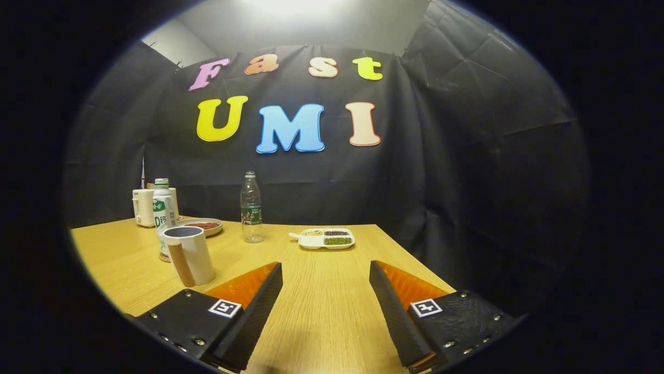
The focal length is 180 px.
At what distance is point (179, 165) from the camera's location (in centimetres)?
77.5

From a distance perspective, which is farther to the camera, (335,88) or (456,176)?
(335,88)

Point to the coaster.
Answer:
[163, 257]

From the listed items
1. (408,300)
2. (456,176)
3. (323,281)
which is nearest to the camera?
(408,300)

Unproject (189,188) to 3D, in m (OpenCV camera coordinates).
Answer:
(-0.799, 0.000, 0.787)

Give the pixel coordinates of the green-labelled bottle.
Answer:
(163,208)

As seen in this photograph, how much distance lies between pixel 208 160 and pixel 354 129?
803 mm

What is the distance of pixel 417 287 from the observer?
0.093m

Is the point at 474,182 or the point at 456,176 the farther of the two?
the point at 456,176

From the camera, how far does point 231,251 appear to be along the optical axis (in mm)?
393

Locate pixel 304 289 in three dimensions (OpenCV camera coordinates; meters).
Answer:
(-0.045, 0.193, 0.251)

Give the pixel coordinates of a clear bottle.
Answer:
(251,208)

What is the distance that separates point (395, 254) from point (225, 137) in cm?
98.4

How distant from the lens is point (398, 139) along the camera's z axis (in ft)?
2.891

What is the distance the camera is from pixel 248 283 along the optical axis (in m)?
0.098

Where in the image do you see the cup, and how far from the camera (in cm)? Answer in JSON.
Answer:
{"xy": [189, 255], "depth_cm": 19.7}

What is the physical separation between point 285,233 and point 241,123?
709 millimetres

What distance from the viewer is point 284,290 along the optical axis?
239 millimetres

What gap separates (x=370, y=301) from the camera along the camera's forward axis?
0.212 metres

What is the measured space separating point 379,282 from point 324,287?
7.44 inches

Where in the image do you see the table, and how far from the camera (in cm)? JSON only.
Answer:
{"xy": [325, 324], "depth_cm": 16.1}

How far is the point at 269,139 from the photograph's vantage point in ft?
2.797
